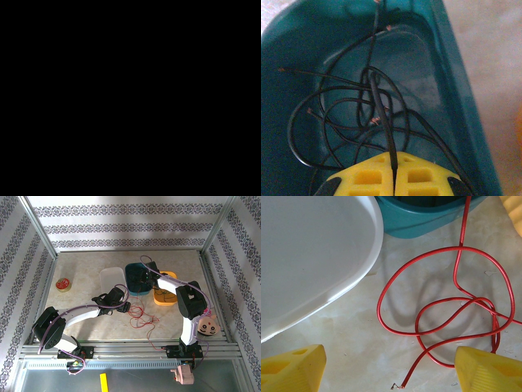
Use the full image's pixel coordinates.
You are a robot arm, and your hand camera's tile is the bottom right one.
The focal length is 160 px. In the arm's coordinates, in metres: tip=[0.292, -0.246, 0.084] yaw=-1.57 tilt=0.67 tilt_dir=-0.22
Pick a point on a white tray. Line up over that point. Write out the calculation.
White tray: at (310, 257)
Going straight down, the gripper lands at: (378, 342)
Error right in the picture ≈ -0.072 m
Error up in the picture ≈ 0.083 m
Picture right, in the arm's axes = (cos(yaw), sin(yaw)) = (cos(-1.57), sin(-1.57)) = (0.001, -1.000)
Picture up, in the arm's axes = (-sin(yaw), cos(yaw)) = (1.000, 0.001)
Move = error right · picture right + error up · picture up = -0.072 · (0.001, -1.000) + 0.083 · (1.000, 0.001) = (0.083, 0.072) m
New position = tip + move = (0.292, -0.246) + (0.083, 0.072) = (0.375, -0.174) m
Distance to move = √(0.083² + 0.072²) = 0.110 m
Lined up already (within 0.02 m)? 0.110 ≥ 0.02, so no
